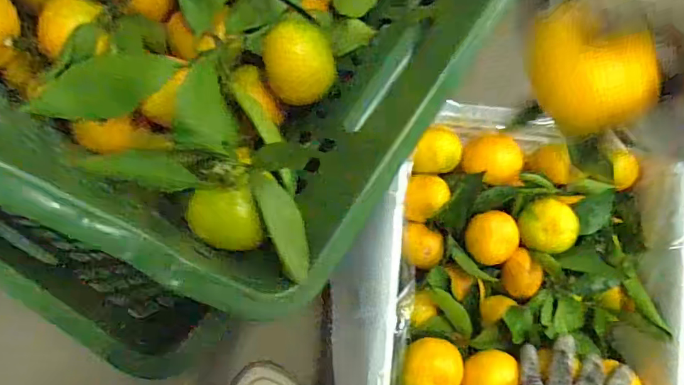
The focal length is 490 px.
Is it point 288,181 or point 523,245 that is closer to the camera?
point 288,181

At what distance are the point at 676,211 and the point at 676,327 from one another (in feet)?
0.371

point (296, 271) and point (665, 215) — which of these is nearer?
point (296, 271)

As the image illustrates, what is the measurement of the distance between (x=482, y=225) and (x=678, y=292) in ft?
0.649

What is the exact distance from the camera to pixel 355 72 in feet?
1.300

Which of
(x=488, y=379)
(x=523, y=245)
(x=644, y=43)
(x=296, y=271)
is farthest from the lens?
(x=523, y=245)

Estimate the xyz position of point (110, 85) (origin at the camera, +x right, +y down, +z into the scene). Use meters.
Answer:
(-0.167, -0.077, 0.371)

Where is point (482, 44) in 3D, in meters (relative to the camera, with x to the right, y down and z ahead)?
(0.094, -0.099, 0.326)

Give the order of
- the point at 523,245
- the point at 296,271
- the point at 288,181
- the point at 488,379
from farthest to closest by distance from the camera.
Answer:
the point at 523,245 > the point at 488,379 > the point at 288,181 > the point at 296,271

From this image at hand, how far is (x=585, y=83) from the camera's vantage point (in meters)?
0.234

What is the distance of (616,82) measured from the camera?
8.98 inches

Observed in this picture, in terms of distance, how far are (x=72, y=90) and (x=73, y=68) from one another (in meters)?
0.015

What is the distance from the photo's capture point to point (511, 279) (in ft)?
1.675

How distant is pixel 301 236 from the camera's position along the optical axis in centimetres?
30.7

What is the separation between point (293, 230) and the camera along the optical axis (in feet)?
1.008

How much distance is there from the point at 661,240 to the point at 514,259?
0.144 meters

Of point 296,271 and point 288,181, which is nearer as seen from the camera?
point 296,271

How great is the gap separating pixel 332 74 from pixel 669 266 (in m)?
0.379

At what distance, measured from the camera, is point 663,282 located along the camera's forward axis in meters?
0.464

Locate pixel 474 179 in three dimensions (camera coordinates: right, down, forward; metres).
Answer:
(0.146, -0.014, 0.530)

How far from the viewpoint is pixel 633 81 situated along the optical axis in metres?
0.226

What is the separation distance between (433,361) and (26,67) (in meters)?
0.414

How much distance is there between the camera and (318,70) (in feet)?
1.187
